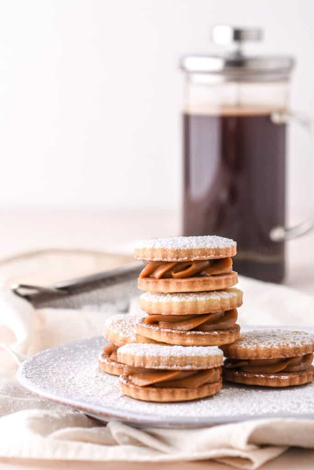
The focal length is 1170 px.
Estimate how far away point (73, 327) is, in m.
0.825
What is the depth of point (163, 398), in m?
0.621
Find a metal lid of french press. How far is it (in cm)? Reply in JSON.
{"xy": [238, 58], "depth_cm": 98.4}
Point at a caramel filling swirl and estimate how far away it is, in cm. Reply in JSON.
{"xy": [174, 378], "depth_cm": 62.4}
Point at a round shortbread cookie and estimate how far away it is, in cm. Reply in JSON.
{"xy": [170, 357], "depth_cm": 61.4}
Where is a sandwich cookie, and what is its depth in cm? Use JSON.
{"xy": [191, 317], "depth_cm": 64.8}
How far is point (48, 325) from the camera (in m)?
0.827
